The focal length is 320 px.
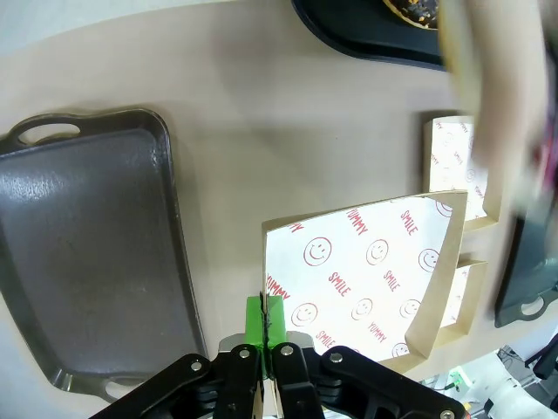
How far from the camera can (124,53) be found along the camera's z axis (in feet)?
0.887

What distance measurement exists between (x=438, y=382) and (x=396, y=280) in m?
0.777

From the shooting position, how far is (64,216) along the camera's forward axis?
310mm

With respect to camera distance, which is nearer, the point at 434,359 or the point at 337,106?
the point at 337,106

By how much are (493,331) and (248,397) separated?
0.643 m

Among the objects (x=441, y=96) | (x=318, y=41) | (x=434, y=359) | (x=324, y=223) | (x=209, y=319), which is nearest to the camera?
(x=324, y=223)

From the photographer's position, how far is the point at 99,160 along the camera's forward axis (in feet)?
0.980

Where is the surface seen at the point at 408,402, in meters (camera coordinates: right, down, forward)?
(0.038, 0.053, 0.074)

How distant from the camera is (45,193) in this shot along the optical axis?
29.9 cm

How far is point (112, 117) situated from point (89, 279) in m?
0.201

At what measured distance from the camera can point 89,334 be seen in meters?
0.367

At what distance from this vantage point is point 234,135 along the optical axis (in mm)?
317

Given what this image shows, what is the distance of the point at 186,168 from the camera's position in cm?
32.1

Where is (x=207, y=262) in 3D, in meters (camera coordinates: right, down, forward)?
(-0.077, 0.054, 0.359)

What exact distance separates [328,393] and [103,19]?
36.7cm

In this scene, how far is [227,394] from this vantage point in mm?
80

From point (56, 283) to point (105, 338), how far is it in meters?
0.102

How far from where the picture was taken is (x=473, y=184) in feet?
1.227

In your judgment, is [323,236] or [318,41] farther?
[318,41]

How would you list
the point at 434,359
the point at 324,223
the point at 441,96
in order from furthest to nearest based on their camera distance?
the point at 434,359 > the point at 441,96 > the point at 324,223

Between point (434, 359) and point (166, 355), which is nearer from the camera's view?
point (166, 355)

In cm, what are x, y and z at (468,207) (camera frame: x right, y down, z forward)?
(27.1, -1.2, 38.3)

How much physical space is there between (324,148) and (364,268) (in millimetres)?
191
